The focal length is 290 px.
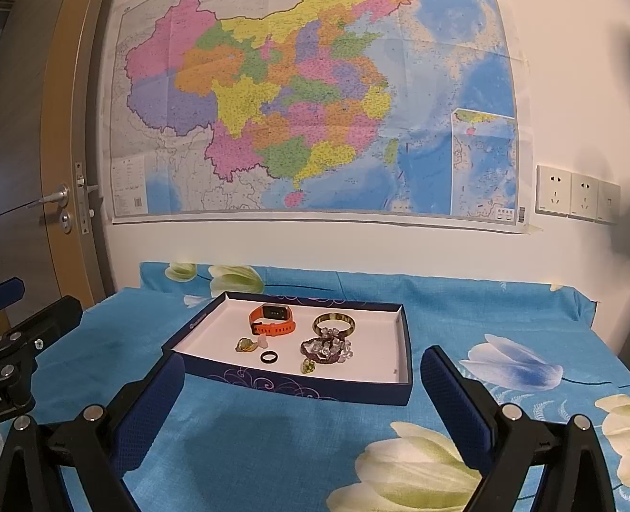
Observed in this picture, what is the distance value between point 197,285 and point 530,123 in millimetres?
733

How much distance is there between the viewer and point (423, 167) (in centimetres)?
45.3

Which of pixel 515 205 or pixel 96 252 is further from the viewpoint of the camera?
pixel 96 252

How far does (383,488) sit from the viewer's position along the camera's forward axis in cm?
17.2

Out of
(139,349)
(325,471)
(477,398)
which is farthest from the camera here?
(139,349)

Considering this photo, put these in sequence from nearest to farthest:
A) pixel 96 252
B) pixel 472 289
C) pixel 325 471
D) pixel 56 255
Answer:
pixel 325 471
pixel 472 289
pixel 56 255
pixel 96 252

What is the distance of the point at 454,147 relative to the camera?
43.1cm

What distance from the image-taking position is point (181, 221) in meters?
0.58

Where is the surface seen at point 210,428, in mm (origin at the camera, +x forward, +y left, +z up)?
(235, 100, -167)

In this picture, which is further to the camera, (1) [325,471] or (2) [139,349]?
(2) [139,349]

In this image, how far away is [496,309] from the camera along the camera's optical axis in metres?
0.45

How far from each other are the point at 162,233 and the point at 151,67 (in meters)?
0.41

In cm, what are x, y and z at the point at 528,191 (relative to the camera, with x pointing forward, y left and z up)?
(41.6, -38.8, 12.2)

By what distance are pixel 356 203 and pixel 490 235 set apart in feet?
0.83

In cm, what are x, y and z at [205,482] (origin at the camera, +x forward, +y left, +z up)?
(17.3, 8.8, -18.5)

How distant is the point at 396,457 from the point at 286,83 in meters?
0.56

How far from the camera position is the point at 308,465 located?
7.86 inches

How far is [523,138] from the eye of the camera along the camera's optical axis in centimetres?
39.3

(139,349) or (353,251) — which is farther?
(353,251)

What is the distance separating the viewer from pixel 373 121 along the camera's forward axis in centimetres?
44.8

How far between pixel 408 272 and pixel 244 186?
13.40 inches

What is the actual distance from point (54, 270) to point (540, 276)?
113.4 cm

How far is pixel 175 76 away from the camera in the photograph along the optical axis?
1.608 ft
